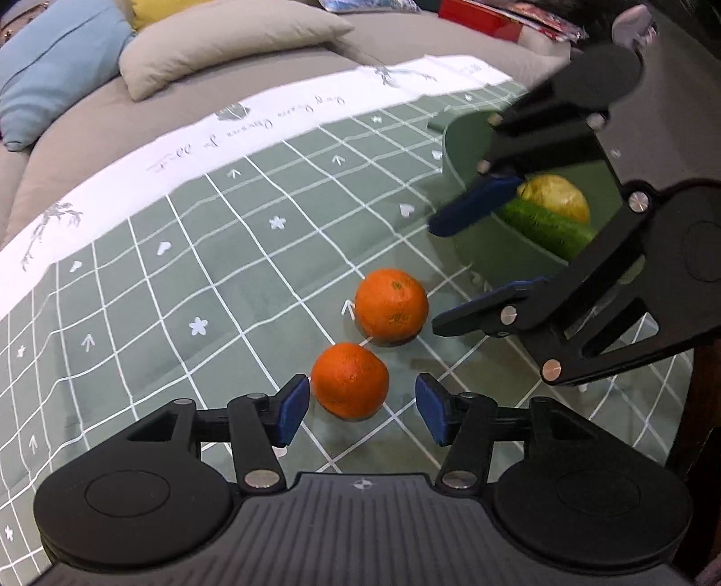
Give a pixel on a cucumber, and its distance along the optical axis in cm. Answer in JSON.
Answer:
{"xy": [548, 226], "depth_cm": 18.5}

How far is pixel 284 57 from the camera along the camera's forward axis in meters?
0.496

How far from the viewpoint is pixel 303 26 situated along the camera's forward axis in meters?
0.473

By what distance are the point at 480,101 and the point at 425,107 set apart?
111 millimetres

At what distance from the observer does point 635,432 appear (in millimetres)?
180

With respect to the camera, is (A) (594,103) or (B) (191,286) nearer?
(A) (594,103)

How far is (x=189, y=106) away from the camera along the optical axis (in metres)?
0.397

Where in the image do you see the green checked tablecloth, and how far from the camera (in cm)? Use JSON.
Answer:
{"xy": [189, 271], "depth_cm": 23.9}

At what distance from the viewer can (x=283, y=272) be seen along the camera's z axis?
24.1 cm

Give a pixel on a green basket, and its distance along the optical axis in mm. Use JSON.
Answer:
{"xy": [469, 149], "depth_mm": 260}

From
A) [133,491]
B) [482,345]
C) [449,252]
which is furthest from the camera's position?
[449,252]

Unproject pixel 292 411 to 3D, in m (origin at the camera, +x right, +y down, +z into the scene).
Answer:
(-0.026, 0.041, 0.119)

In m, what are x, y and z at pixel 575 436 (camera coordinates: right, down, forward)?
(0.059, 0.037, 0.074)

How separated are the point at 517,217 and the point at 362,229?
0.122 metres

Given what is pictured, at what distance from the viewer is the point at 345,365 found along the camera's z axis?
0.553ft

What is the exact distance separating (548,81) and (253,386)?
23.1 centimetres

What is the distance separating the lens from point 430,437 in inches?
7.29

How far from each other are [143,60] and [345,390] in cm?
64.7

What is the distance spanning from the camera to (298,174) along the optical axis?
0.303 m

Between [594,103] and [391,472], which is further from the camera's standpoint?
[391,472]
